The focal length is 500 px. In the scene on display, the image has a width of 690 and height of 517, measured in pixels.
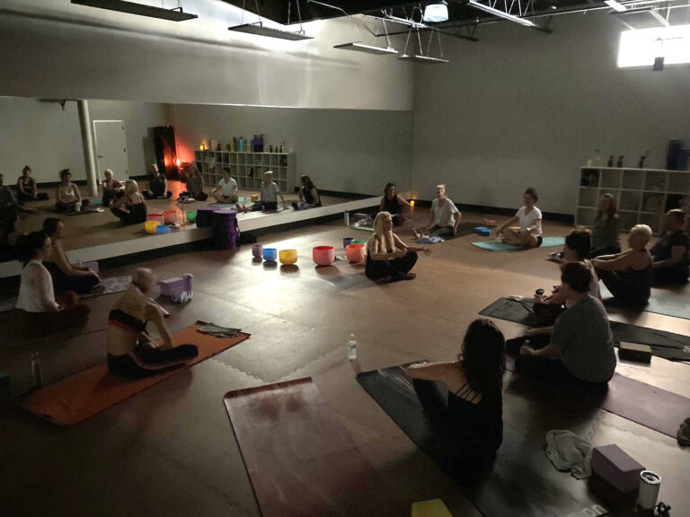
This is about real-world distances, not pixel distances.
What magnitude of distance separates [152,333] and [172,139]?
4.77m

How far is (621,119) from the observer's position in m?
9.52

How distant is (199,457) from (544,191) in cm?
954

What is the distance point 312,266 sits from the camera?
7.38 metres

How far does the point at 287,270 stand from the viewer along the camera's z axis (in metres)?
7.16

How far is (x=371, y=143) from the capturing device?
1192cm

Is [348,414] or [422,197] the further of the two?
[422,197]

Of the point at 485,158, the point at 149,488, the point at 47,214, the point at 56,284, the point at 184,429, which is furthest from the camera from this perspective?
the point at 485,158

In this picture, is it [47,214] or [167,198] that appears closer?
[47,214]

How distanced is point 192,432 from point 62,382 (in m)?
1.39

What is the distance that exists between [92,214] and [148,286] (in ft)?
18.0

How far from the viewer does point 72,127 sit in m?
7.61

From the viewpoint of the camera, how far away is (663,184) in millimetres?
9125

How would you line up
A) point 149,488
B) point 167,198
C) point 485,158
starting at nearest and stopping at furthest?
point 149,488, point 167,198, point 485,158

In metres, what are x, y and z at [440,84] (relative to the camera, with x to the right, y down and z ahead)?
(2.23, -4.04, 11.68)

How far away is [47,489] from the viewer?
113 inches

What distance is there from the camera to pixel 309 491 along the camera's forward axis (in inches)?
110

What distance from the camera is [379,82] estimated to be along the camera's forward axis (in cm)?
1100

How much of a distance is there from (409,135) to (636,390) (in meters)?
9.42

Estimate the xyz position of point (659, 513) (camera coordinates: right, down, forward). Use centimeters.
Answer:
(162, 132, 259)

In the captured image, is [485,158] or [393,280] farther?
[485,158]

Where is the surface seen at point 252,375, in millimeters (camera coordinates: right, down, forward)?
(-766, 966, 4137)

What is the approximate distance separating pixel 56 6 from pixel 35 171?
7.97ft
